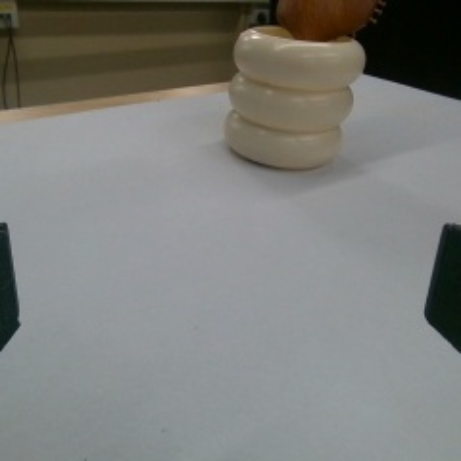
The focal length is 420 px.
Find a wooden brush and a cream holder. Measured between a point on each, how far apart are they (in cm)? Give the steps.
Wooden brush: at (319, 20), depth ≈ 32.6 cm
Cream holder: at (291, 93), depth ≈ 31.8 cm
Difference across the image ≈ 6.5 cm
Depth difference = 32.6 - 31.8 = 0.8 cm
Straight-line distance = sqrt(difference across the image^2 + depth difference^2) = sqrt(6.5^2 + 0.8^2) = 6.5 cm
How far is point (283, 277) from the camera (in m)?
0.235
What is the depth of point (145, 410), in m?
0.163
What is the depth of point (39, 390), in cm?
16.7
